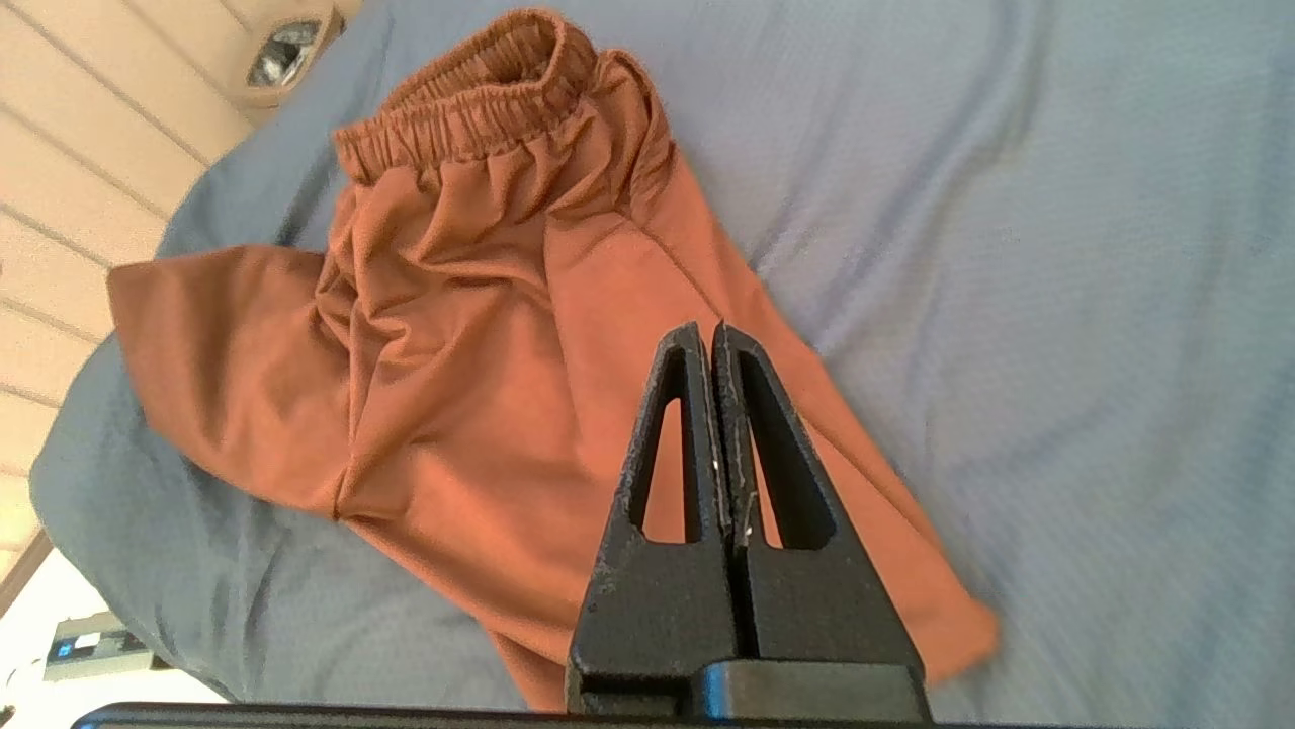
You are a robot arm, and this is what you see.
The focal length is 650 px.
**Question:** Determine the physical width of the waistband at column 492, row 94. Use centimeters.
**Answer:** Approx. 7.0 cm

**Question:** Please, the length of the waistband at column 492, row 94? Use centimeters.
**Answer:** Approx. 16.7 cm

